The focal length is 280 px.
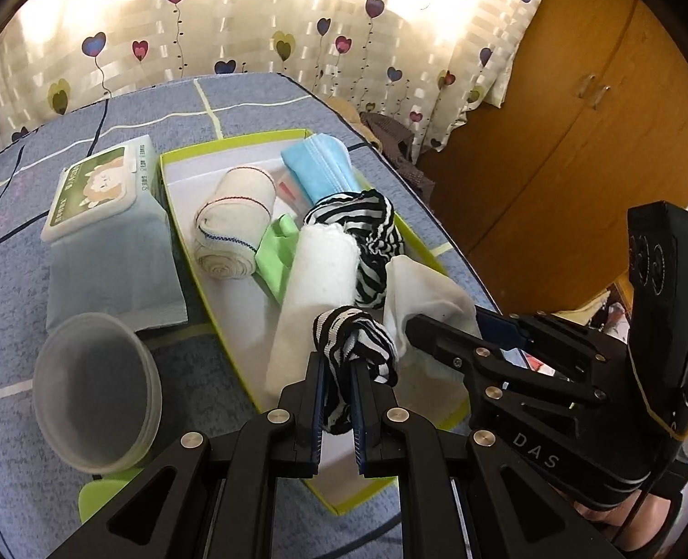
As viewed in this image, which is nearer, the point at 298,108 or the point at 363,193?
the point at 363,193

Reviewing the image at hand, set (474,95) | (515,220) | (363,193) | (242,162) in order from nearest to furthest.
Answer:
(363,193)
(242,162)
(474,95)
(515,220)

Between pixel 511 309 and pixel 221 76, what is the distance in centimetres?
108.6

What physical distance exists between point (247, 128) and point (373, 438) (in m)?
0.341

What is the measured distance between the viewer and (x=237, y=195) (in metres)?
0.162

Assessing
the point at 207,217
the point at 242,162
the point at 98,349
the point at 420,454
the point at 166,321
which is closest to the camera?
the point at 420,454

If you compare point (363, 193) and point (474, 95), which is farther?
point (474, 95)

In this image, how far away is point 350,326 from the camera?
11.1 cm

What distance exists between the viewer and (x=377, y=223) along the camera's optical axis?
0.598 ft

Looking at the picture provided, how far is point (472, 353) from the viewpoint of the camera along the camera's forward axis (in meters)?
0.116

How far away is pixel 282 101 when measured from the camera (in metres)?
0.354

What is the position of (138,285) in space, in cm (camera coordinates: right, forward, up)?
(-10.3, 11.4, -0.2)

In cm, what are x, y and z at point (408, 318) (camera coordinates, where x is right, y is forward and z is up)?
(3.6, 15.1, -2.1)

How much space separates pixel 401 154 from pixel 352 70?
1.089ft

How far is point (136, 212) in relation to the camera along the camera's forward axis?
0.111 meters

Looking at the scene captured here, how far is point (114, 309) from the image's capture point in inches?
4.23

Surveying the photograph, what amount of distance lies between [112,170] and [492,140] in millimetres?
962

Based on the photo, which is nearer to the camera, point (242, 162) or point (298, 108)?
point (242, 162)

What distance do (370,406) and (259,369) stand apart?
9.2cm

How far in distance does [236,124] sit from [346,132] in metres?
0.139

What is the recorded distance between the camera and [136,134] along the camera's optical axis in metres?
0.241

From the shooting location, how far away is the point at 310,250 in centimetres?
15.8

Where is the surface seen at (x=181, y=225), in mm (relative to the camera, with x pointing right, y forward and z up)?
(-126, 190, 43)
